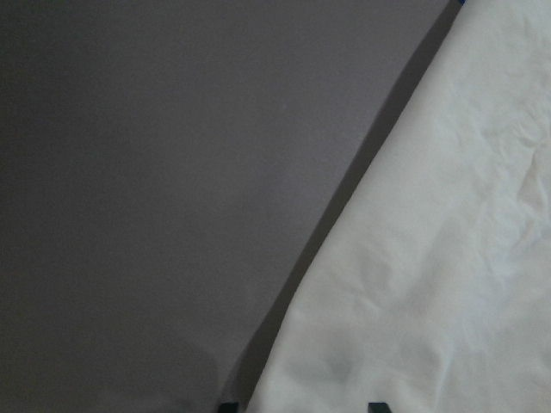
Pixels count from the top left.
> The spot at (77, 63) and the spot at (351, 63): which of them is farther from the lens?
the spot at (351, 63)
> Is the spot at (371, 78) less than 16 in out from the lens? (yes/no)
yes
> Camera-to-spot at (237, 384) range?
6.6 in
> Which object, the spot at (124, 298) or the spot at (463, 298), has more distance to the camera?
the spot at (463, 298)
> How far from the spot at (281, 230) is the spot at (124, 298)?
2.8 in
> Quick check: how far is the spot at (77, 63) from the spot at (463, 298)?
8.0 in
